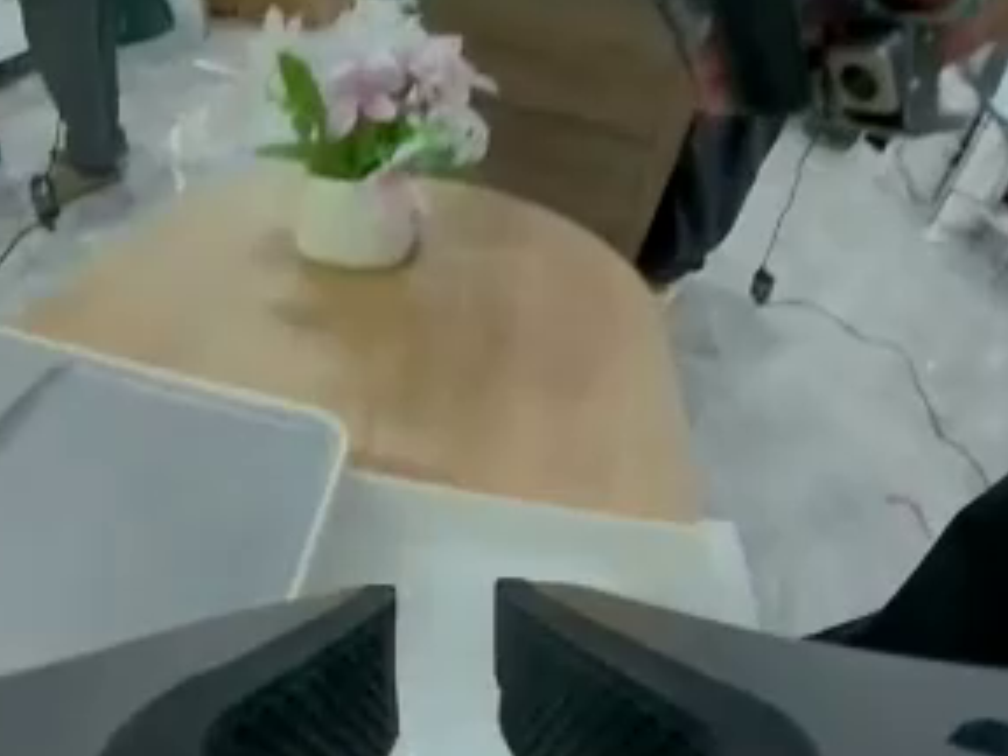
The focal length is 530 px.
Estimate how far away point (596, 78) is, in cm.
82.1
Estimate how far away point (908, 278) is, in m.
1.759
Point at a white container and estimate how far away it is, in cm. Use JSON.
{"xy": [362, 225], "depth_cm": 42.8}
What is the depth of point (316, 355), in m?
0.367
